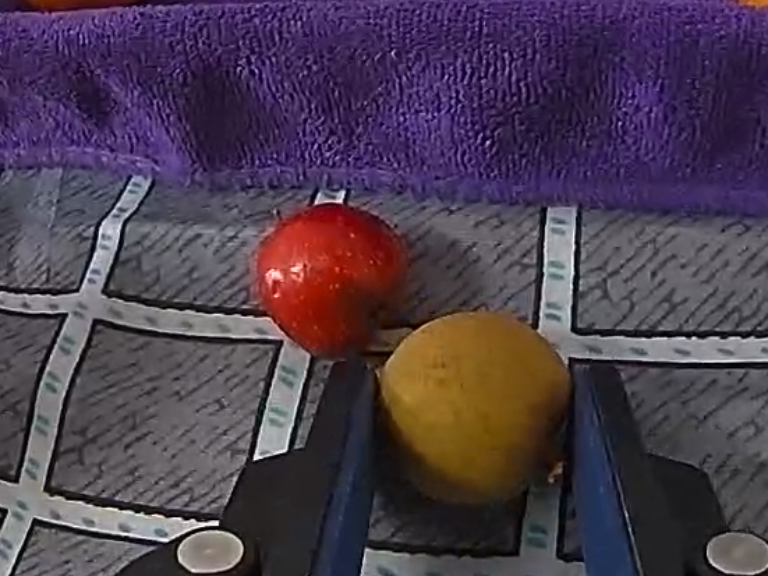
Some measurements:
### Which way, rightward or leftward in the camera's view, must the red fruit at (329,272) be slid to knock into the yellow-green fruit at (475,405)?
rightward

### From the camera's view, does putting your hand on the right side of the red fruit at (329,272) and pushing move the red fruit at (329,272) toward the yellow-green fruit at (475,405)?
no

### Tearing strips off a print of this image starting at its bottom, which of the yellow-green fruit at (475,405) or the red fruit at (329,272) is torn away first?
the yellow-green fruit

